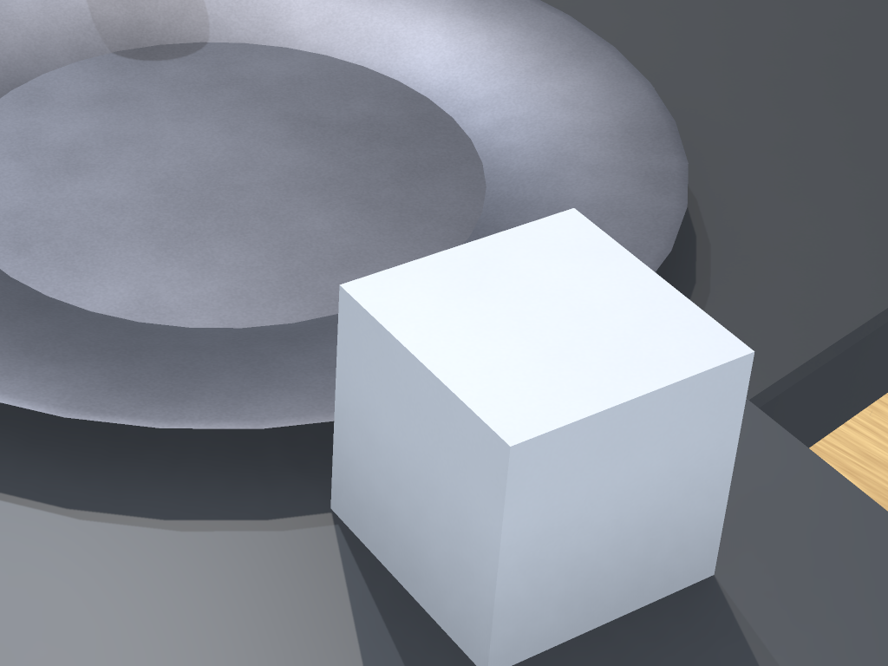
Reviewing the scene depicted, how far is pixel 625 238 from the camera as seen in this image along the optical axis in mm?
512

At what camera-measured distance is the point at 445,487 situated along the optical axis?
40.1 cm

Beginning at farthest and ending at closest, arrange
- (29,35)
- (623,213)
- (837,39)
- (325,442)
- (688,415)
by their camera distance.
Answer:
1. (837,39)
2. (29,35)
3. (623,213)
4. (325,442)
5. (688,415)

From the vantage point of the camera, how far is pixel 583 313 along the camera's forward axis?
410mm

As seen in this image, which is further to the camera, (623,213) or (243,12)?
(243,12)

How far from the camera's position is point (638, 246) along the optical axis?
50.8 cm

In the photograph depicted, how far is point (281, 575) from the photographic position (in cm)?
42.9

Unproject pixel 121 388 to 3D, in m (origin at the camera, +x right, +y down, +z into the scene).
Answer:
(-0.068, 0.012, 0.454)

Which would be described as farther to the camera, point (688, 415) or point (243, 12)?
point (243, 12)

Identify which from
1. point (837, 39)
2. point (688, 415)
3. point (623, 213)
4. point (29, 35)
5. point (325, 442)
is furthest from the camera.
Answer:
point (837, 39)

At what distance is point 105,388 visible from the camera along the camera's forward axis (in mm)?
453

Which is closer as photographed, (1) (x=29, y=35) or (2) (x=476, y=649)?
(2) (x=476, y=649)

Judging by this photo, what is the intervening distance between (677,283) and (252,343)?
0.110 meters

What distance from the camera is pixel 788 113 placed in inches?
23.32

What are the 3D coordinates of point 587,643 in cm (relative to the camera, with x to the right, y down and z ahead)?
(2.8, 6.0, 41.9)

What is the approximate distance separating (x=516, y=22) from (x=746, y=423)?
167 mm

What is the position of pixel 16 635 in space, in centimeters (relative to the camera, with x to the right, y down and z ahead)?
(-8.2, 5.8, 41.1)

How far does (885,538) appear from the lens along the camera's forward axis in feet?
1.475

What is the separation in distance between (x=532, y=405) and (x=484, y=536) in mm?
27

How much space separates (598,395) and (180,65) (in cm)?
23.4

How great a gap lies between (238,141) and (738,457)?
0.164 m

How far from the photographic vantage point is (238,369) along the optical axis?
464 mm

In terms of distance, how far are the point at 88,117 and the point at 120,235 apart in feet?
0.185
